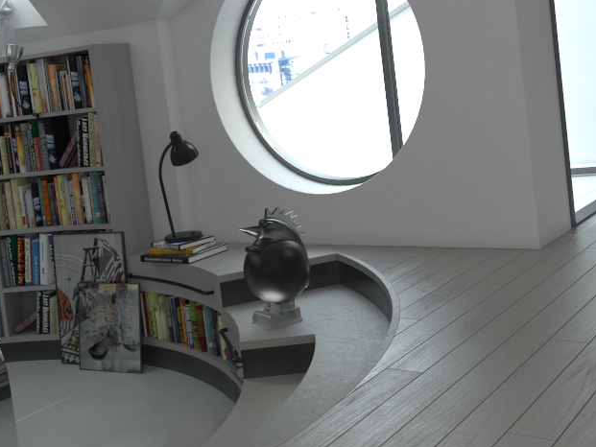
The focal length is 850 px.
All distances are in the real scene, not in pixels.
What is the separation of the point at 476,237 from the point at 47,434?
2.46m

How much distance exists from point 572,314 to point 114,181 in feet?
10.1

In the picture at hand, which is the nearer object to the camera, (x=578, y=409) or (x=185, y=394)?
(x=578, y=409)

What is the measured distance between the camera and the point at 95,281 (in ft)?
17.9

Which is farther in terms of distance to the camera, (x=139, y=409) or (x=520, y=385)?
(x=139, y=409)

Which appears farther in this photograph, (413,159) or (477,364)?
(413,159)

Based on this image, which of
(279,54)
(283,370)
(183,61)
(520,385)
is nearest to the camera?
(520,385)

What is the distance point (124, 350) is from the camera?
5334mm

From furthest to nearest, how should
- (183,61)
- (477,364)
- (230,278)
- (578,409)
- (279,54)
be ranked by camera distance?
1. (279,54)
2. (183,61)
3. (230,278)
4. (477,364)
5. (578,409)

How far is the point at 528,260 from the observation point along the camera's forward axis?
416cm

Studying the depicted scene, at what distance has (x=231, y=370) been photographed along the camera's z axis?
4.59 m

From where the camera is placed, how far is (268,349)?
3948 mm

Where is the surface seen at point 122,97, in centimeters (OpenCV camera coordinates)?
(-114, -82, 541)

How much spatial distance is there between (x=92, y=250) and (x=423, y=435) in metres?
3.52

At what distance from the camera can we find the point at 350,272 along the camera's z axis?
4.64m

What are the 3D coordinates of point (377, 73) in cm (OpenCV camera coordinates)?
(231, -436, 2464)

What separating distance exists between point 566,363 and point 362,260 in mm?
1848

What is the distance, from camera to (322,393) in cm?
321

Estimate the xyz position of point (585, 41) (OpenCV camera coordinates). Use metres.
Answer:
(9.01, -5.72, 27.02)

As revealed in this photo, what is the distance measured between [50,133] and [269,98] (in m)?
20.1

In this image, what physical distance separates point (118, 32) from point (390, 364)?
3434mm

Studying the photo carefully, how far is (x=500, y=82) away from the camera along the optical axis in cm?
429

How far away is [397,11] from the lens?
40617 millimetres
